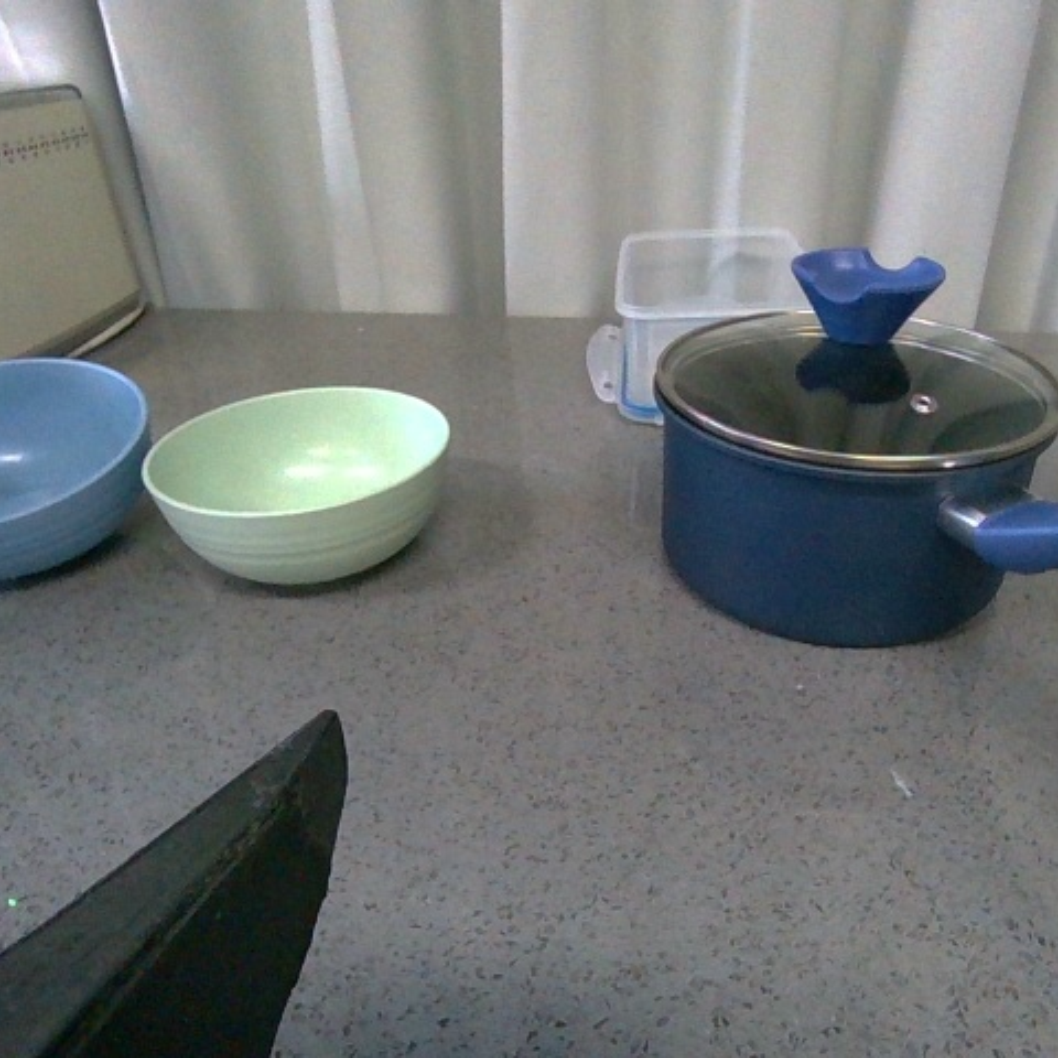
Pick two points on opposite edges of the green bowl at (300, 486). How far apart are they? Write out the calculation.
True size ≈ 12.5 cm
Edge pixels: (146, 486), (439, 486)
Size in pixels = 439 − 146 = 293 px
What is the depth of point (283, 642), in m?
0.37
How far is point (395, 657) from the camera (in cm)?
35.9
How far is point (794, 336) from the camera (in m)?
0.42
